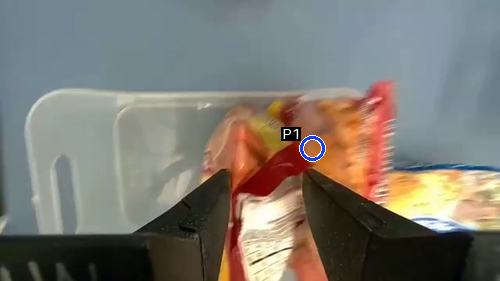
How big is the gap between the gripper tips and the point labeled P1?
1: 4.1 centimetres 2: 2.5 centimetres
1

